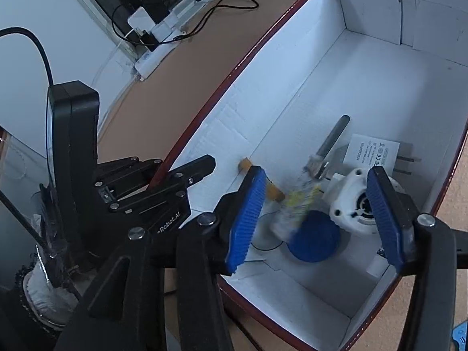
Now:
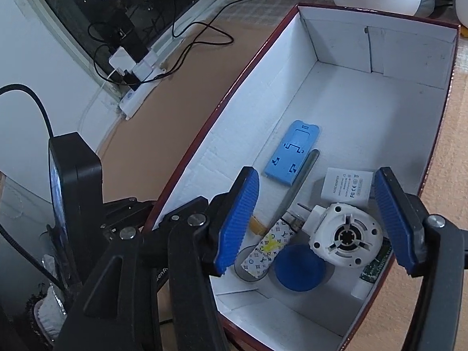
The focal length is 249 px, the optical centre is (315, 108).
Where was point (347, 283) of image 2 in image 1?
[363, 258]
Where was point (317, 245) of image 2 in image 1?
[337, 212]
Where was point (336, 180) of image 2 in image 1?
[361, 147]
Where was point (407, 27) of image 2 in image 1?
out of view
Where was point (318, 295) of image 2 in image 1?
[330, 270]
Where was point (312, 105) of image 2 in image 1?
[338, 71]
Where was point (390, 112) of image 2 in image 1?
[418, 84]
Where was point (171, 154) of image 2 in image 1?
[186, 114]
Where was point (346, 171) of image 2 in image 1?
[372, 139]
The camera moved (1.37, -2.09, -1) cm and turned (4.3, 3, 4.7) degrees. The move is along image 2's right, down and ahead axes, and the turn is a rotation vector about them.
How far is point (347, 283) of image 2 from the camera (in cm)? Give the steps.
In image 1: (363, 258)
Lens distortion: too large to triangulate
Depth by eye ≈ 19.5 cm
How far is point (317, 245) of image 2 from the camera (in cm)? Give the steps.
In image 1: (337, 212)
Lens distortion: too large to triangulate
Depth by eye ≈ 18.2 cm
